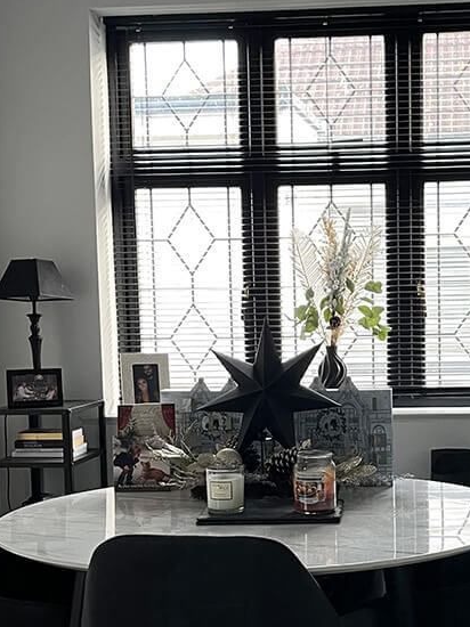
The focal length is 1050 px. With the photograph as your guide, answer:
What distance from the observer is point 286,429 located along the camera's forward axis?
2587 mm

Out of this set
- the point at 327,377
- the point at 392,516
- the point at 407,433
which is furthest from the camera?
the point at 407,433

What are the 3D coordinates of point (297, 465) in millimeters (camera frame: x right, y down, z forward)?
(145, 356, 2420)

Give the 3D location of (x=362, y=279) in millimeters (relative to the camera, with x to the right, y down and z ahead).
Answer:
(459, -119, 3763)

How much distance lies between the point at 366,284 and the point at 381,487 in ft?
3.90

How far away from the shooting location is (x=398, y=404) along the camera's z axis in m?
3.99

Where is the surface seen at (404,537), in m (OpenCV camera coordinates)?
(0.35, 0.47, 2.12)

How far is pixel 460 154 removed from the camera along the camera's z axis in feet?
12.9

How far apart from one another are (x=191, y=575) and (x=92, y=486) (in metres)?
2.22

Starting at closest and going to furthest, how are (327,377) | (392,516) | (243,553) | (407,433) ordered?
(243,553) → (392,516) → (327,377) → (407,433)

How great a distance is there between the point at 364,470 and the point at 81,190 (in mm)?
1855

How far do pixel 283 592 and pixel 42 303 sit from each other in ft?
8.02

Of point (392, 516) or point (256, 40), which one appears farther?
point (256, 40)

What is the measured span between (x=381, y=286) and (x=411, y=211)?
17.2 inches

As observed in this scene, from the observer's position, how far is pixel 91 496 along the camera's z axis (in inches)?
108

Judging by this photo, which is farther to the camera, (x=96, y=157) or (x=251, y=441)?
(x=96, y=157)

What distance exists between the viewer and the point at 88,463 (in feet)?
13.1

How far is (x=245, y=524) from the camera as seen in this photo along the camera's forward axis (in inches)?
91.9

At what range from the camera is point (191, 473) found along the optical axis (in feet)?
8.94

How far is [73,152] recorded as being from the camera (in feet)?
13.3

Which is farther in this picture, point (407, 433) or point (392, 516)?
point (407, 433)

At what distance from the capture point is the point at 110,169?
421cm

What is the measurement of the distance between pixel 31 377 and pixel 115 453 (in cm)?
110
